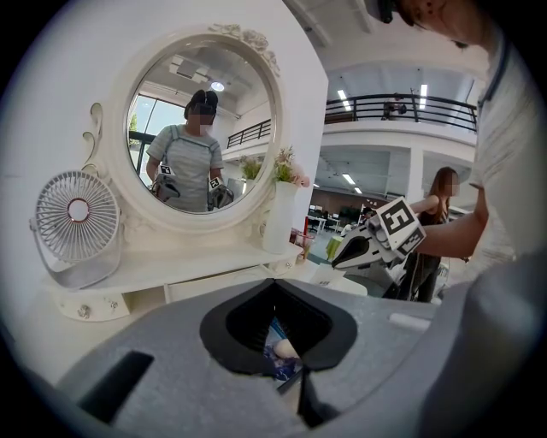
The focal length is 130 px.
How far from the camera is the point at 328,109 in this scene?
96.83 inches

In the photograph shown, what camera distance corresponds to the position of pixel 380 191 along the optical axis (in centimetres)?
445.7

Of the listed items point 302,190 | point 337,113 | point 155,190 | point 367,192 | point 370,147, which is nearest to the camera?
point 155,190

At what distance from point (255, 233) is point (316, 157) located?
0.61 m

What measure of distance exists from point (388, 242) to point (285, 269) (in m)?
0.35

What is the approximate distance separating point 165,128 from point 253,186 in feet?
1.06

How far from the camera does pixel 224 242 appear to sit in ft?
1.33

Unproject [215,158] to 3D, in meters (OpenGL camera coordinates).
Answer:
(-0.177, 0.173, -0.360)

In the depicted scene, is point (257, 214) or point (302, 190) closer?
point (257, 214)

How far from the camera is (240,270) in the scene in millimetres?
312

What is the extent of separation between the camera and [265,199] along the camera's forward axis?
18.43 inches

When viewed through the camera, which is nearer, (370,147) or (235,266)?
(235,266)

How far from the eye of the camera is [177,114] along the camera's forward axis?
0.24 meters

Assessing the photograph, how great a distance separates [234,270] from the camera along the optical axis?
0.30 meters

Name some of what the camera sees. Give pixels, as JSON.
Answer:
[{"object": "round mirror", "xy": [201, 128]}, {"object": "small fan", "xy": [77, 214]}]

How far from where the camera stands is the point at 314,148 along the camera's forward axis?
0.72 meters

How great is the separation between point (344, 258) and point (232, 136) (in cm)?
47.3

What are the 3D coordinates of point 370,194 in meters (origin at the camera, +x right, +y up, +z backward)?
(4.095, 0.859, -4.688)
